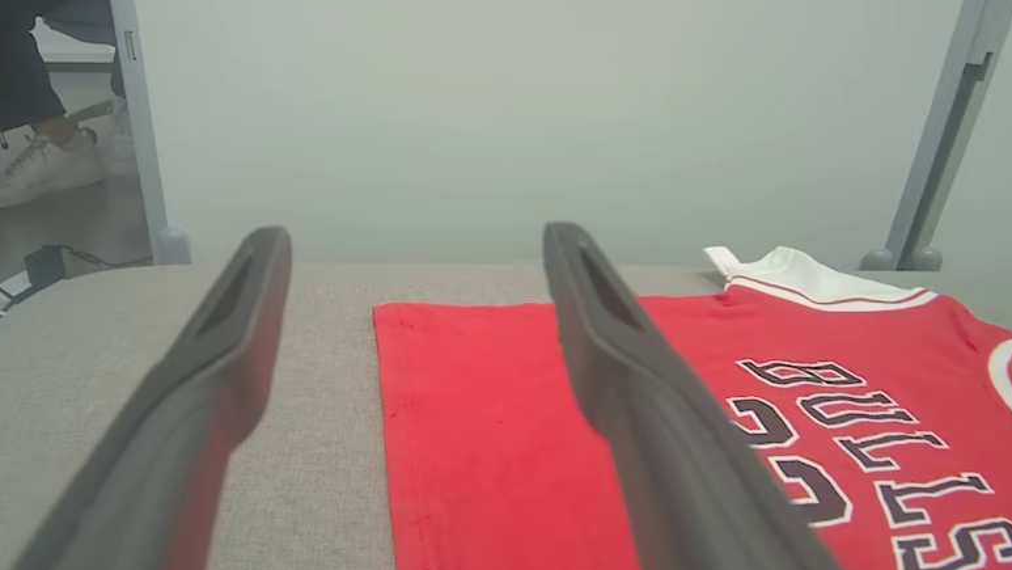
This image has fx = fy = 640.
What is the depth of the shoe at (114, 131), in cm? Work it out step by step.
Physical size ≈ 19.4 cm
Edge pixels: (110, 108), (122, 176)
Apparent size = √((122 − 110)² + (176 − 108)²) = 69 px
Distance from the camera = focal length × physical size ÷ apparent size = 640 × 19.4 ÷ 69 = 179.9 cm
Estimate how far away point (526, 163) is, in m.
0.807
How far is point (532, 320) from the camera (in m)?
0.444
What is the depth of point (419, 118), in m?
0.788
